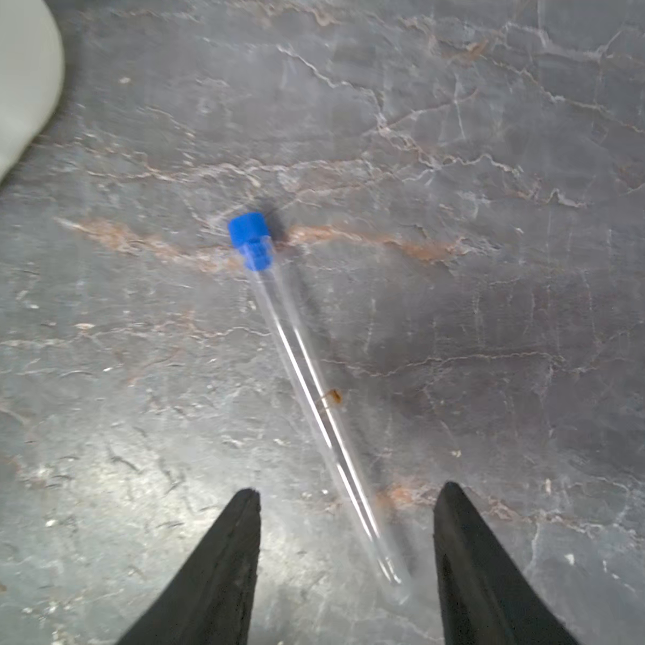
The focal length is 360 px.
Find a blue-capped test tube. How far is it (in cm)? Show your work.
Location: (248, 229)
Opposite edges: (242, 215), (403, 604)
Span in pixels = √((403 − 242)² + (604 − 215)²) = 421 px
Real span ≈ 17.0 cm
Depth = focal length × real span / span in pixels = 360 × 17.0 / 421 = 14.5 cm
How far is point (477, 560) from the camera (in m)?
0.06
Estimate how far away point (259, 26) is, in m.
0.16
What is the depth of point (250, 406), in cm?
15.7
